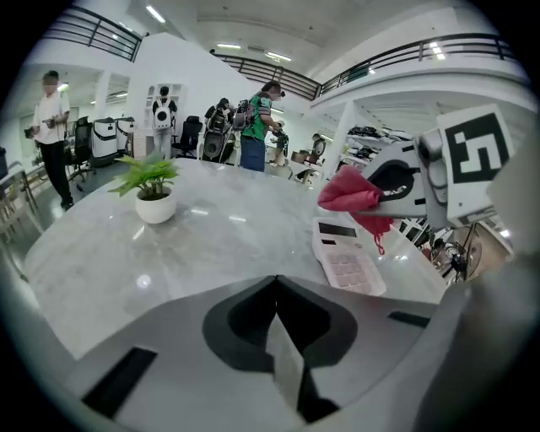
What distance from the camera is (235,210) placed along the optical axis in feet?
0.794

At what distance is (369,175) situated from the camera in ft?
0.473

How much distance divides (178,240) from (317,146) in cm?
243.1

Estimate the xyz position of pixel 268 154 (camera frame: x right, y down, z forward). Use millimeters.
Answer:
(-199, -2510, 5024)

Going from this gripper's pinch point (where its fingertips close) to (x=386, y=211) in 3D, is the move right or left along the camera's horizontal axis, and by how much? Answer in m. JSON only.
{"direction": "right", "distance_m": 0.127}

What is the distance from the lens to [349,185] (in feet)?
0.469

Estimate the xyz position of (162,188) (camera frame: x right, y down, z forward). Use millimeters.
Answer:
(-159, -37, 146)

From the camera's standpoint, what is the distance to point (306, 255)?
0.637 ft

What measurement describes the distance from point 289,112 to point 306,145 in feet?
5.182

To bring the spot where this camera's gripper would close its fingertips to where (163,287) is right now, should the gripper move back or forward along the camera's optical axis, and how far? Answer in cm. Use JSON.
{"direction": "back", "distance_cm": 2.1}

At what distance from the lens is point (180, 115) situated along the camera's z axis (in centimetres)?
212.7

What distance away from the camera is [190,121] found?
7.384ft

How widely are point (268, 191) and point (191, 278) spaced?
1.064 feet

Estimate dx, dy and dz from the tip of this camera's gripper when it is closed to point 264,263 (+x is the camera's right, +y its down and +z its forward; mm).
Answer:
(-20, 10, 47)

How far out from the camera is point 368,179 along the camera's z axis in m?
0.146

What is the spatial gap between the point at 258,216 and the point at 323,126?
6.421 m

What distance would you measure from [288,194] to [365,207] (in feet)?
1.001

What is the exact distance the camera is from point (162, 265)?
0.349 feet

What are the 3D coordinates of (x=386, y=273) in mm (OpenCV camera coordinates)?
(236, 124, 200)

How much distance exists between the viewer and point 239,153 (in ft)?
9.051

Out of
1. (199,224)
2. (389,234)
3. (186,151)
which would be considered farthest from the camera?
(186,151)

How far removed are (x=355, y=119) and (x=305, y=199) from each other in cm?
307.4

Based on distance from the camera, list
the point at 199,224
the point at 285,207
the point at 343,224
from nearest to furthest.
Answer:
the point at 199,224
the point at 343,224
the point at 285,207

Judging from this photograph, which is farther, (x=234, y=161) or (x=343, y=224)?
(x=234, y=161)

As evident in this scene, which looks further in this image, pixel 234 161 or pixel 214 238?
pixel 234 161

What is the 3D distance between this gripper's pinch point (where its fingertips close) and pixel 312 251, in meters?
0.111

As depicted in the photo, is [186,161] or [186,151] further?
[186,151]
